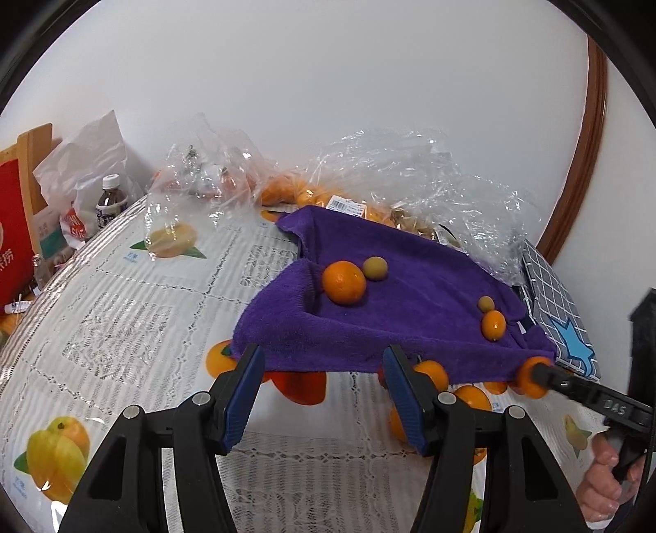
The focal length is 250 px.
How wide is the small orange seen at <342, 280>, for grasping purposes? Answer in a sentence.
From the image, the width of the small orange seen at <342, 280> is estimated at 3.7 centimeters.
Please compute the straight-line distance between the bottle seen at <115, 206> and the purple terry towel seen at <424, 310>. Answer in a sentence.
The 3D distance between the bottle seen at <115, 206> and the purple terry towel seen at <424, 310> comes to 45.4 centimeters.
